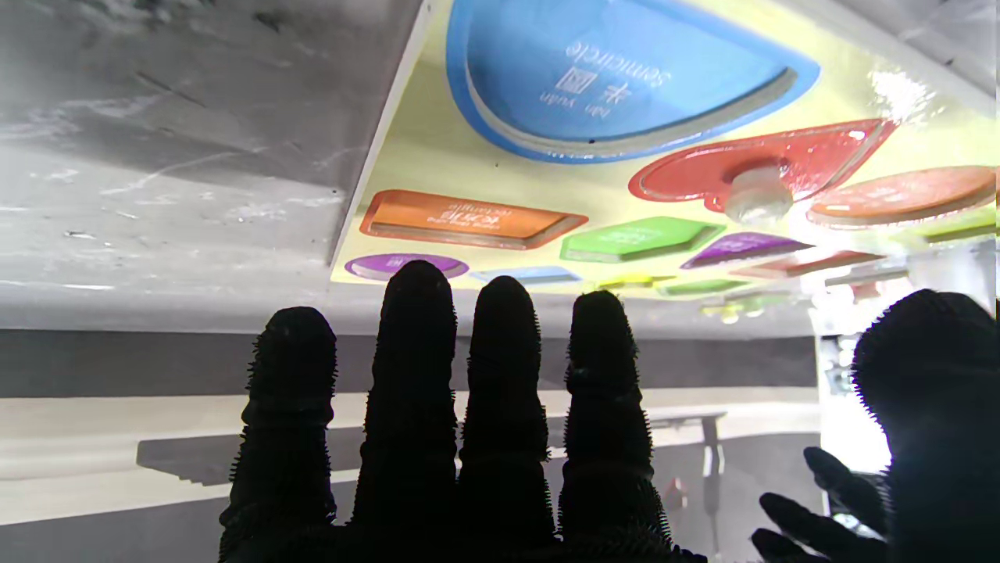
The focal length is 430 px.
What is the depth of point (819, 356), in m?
1.05
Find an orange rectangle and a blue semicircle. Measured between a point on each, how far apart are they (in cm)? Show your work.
Orange rectangle: at (469, 219), depth: about 12.9 cm
Blue semicircle: at (617, 74), depth: about 6.6 cm
Offset across the image: about 2.9 cm
Depth offset = 12.9 - 6.6 = 6.3 cm
Straight-line distance = sqrt(offset across the image^2 + depth offset^2) = sqrt(2.9^2 + 6.3^2) = 6.9 cm
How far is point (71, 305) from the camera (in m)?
0.26
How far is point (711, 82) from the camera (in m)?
0.07
